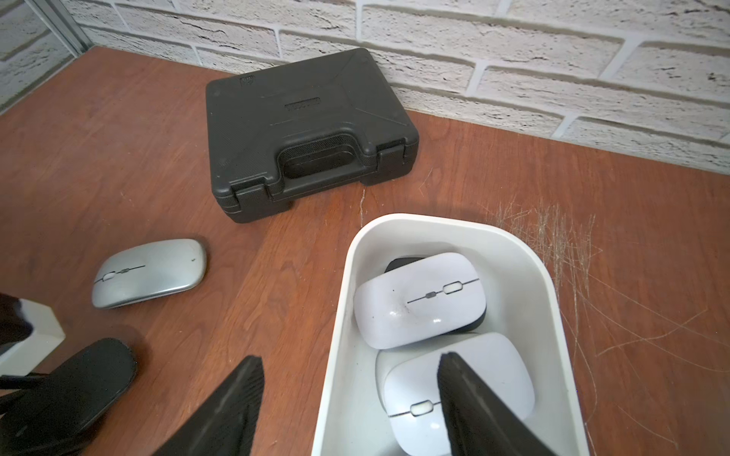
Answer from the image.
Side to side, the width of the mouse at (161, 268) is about 0.058 metres.
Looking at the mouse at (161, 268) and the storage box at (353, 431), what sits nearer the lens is the storage box.
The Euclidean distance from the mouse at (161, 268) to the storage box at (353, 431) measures 0.238 metres.
